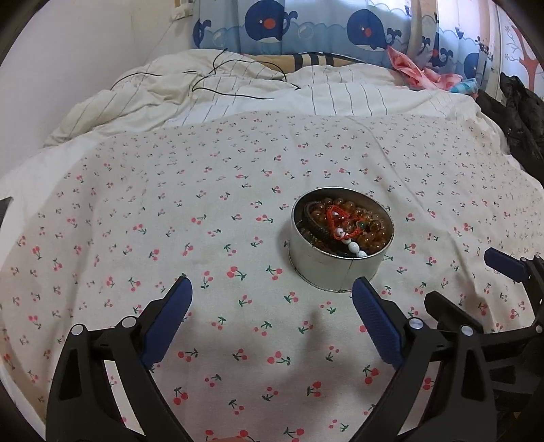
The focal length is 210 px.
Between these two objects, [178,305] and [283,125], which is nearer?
[178,305]

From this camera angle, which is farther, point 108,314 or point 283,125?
point 283,125

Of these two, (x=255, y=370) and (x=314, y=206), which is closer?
(x=255, y=370)

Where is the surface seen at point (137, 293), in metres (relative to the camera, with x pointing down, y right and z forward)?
(0.076, -0.141, 0.180)

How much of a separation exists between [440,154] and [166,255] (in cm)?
51.5

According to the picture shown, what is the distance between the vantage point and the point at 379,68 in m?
0.658

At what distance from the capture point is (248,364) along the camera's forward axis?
0.139 meters

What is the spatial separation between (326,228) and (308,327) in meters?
0.085

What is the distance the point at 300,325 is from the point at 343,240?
77mm

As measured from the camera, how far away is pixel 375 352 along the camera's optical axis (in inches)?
5.17

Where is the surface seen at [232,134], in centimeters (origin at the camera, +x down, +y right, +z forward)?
(-17.6, -7.8, 39.4)

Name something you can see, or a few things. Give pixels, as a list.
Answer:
- bracelet-filled round tin [335, 272]

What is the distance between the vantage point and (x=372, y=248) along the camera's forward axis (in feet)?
0.524

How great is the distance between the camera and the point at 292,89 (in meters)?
0.574

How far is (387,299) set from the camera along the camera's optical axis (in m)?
0.160

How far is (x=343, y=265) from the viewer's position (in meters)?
0.153

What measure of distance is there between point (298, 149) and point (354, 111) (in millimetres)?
291

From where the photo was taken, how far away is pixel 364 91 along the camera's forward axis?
0.489 m
